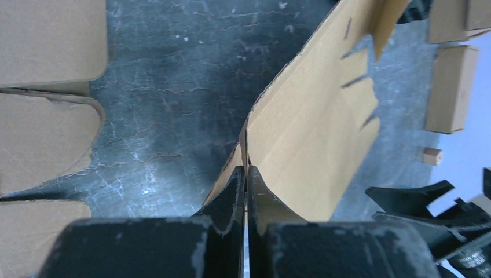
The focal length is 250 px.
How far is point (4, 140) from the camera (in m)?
0.136
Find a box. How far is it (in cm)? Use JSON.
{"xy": [309, 133], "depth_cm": 32.0}
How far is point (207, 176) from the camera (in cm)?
24.4
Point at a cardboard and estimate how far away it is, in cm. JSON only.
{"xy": [455, 60], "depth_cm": 50.8}
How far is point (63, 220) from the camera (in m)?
0.166
